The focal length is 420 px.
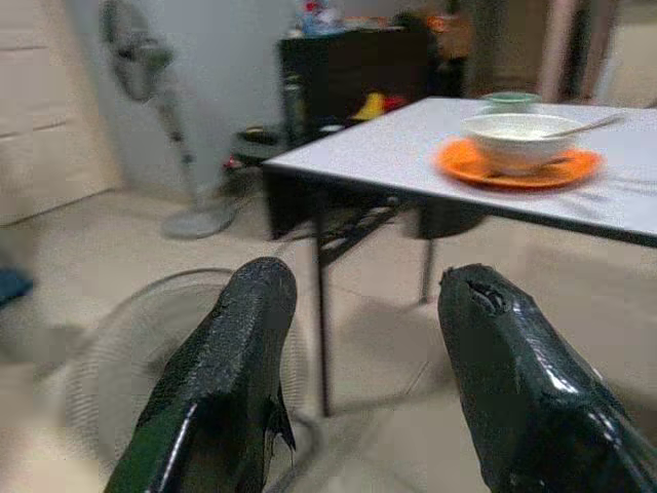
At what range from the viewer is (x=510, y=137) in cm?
63.4

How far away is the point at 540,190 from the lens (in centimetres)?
57.4

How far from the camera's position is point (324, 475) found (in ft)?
3.063

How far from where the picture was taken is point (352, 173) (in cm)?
68.9

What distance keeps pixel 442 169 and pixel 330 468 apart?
2.301 feet

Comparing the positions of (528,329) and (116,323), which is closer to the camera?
(528,329)

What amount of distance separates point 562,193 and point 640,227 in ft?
0.370

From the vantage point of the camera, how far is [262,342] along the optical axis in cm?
6.9

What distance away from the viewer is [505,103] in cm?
71.1

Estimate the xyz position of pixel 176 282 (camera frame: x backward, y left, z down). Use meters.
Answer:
(-0.768, 0.286, 0.063)

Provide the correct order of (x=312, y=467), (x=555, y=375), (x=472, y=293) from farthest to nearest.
(x=312, y=467), (x=472, y=293), (x=555, y=375)

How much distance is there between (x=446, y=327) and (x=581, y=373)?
0.121 ft

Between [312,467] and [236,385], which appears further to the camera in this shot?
[312,467]

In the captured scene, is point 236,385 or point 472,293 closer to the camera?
point 236,385

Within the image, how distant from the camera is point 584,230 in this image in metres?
0.499

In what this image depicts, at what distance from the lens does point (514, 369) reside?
0.212ft

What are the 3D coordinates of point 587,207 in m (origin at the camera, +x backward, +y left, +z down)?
(-0.528, -0.320, -0.051)

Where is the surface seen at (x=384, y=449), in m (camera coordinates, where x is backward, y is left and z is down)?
(-0.974, -0.119, 0.464)

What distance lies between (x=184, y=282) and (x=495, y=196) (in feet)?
1.811

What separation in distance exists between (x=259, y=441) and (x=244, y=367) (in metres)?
0.016

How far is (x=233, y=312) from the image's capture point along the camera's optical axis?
0.073 m

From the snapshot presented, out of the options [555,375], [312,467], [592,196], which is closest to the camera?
[555,375]
